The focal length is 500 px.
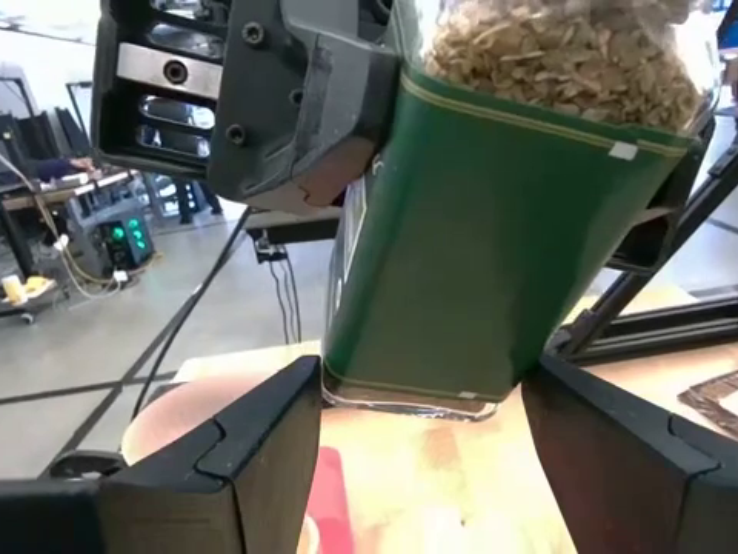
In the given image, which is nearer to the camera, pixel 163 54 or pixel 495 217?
pixel 495 217

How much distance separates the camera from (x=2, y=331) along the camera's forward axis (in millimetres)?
3497

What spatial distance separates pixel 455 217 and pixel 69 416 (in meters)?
2.70

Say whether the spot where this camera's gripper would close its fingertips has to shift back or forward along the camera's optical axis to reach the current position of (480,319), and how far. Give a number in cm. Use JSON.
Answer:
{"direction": "back", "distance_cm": 1.9}

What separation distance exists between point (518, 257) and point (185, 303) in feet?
11.76

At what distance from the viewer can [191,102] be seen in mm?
139

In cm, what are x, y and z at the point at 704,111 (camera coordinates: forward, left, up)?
(6.9, -4.7, 2.3)

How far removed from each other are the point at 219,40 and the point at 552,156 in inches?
4.24

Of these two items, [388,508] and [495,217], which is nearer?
[495,217]

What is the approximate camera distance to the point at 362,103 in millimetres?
72

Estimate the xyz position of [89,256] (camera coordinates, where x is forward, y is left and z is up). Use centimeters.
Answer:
(403.6, 226.4, 16.8)

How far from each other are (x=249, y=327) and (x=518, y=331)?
2.83 m

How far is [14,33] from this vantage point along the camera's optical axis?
4258mm

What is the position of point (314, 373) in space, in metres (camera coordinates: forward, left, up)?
(0.096, 0.010, -0.018)

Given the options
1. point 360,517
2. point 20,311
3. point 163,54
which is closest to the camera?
point 163,54

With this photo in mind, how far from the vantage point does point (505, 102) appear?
6.7 centimetres

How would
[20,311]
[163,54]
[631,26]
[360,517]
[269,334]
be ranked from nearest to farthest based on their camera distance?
[631,26] → [163,54] → [360,517] → [269,334] → [20,311]

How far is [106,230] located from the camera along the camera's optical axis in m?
4.24

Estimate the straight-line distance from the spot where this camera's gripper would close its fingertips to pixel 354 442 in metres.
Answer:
0.44

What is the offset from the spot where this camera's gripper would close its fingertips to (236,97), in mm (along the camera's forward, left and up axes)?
(17, 45, 65)

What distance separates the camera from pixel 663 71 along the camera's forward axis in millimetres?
67

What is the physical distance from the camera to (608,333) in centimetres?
59.7

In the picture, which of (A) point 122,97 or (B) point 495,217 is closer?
(B) point 495,217

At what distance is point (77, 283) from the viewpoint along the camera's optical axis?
3885 millimetres

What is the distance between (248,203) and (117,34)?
0.06 m

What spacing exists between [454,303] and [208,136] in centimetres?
9.0

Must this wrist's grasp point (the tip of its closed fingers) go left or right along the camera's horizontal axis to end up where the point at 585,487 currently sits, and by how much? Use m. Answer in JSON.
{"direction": "right", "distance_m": 0.024}
